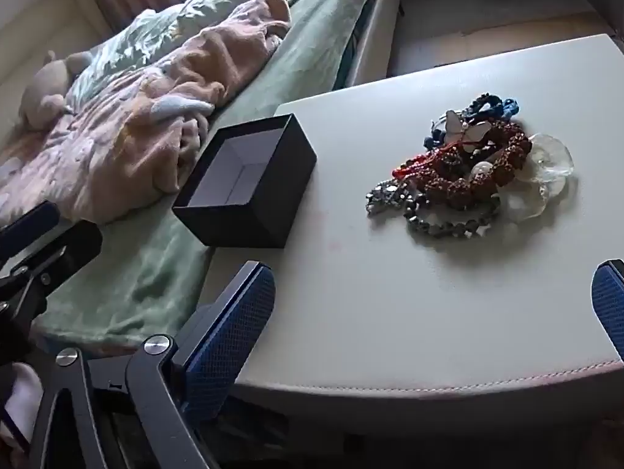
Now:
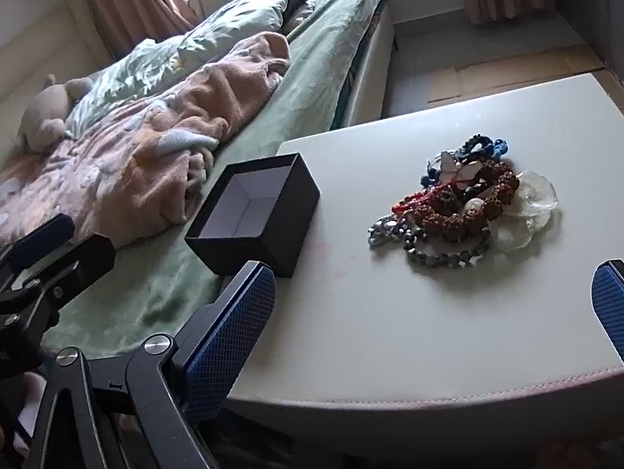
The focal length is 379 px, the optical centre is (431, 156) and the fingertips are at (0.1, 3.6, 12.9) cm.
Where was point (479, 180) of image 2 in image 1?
[488, 142]
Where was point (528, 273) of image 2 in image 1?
[540, 245]
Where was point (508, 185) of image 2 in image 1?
[520, 148]
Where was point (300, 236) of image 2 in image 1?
[293, 204]
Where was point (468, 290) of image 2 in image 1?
[474, 263]
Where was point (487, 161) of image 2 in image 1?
[496, 121]
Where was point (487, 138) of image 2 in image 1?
[496, 97]
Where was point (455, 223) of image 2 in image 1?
[461, 188]
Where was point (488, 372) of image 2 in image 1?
[495, 358]
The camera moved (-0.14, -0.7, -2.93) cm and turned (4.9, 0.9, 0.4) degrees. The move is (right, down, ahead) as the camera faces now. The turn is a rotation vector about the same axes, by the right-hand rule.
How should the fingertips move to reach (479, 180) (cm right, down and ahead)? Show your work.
Same point in image 1: (488, 142)
Lens distortion: small
With the camera's turn undone = (488, 142) rotated by (-4.9, -0.9, -0.4) degrees = (482, 174)
Parallax in y = 174 - 180 = -6 px, too small to triangulate
Depth ≈ 35.1 cm
Right of the camera = (x - centre x) · depth / focal length = (479 - 431) · 35.1 / 379 = 4.4 cm
Down from the camera = (y - centre y) · depth / focal length = (180 - 156) · 35.1 / 379 = 2.2 cm
From the fingertips = (right, down, depth) - fingertips = (4.4, 2.2, 35.1) - (0.1, 3.6, 12.9) = (4.3, -1.4, 22.2) cm
Would closing now pinch that exact spot? no
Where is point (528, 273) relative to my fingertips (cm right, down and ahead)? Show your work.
Same point in image 1: (540, 245)
Lens distortion: small
With the camera's turn undone = (540, 245) rotated by (-4.9, -0.9, -0.4) degrees = (537, 279)
Parallax in x = 537 - 528 = 9 px, too small to triangulate
Depth ≈ 27.3 cm
Right of the camera ≈ 7.4 cm
Down from the camera ≈ 8.9 cm
From the fingertips = (right, down, depth) - fingertips = (7.4, 8.9, 27.3) - (0.1, 3.6, 12.9) = (7.3, 5.3, 14.4) cm
Would closing now pinch that exact spot? no
